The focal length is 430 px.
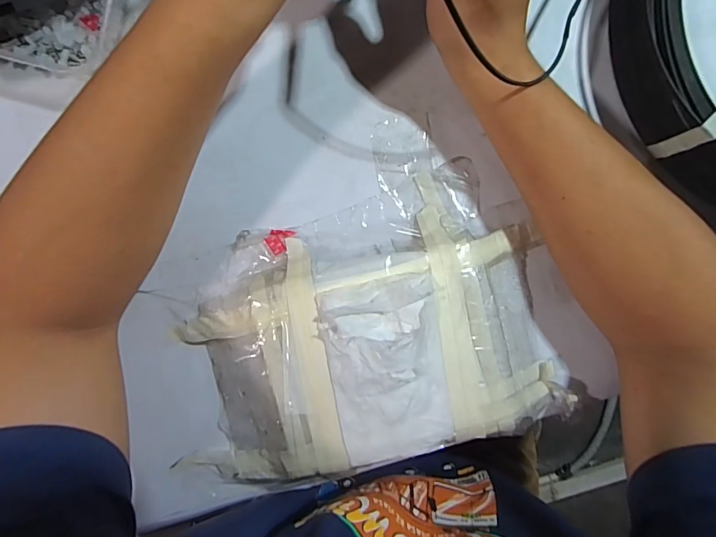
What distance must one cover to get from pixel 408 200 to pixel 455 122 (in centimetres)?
6.8

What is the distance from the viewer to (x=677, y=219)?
0.257 meters

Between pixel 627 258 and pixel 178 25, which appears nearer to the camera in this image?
pixel 178 25

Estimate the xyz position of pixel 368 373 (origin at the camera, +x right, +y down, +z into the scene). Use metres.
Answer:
(0.007, 0.069, 0.281)

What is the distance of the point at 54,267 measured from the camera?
228mm

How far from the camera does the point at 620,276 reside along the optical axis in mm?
263

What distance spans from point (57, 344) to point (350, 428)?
0.598 feet

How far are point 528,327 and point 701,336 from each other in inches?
4.10

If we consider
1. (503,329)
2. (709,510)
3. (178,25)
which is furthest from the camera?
(503,329)

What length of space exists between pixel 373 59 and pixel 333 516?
0.316 meters

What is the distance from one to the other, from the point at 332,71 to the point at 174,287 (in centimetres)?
19.9

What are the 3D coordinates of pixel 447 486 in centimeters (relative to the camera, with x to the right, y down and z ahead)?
(7.3, 17.8, 35.1)

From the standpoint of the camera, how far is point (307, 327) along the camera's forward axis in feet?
0.959

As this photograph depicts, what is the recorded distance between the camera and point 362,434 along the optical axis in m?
0.292

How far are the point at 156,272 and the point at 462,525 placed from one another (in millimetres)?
290

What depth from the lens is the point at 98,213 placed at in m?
0.226

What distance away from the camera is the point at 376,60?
0.322 meters

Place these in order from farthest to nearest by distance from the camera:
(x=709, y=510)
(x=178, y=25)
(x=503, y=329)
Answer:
(x=503, y=329) → (x=709, y=510) → (x=178, y=25)

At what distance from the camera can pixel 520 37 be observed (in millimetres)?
269

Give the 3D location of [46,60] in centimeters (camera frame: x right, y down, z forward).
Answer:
(-21.8, -14.6, 30.1)

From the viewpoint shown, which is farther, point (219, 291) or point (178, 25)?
point (219, 291)

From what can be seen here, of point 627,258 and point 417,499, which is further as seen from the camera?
point 417,499

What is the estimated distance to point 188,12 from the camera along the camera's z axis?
7.84 inches
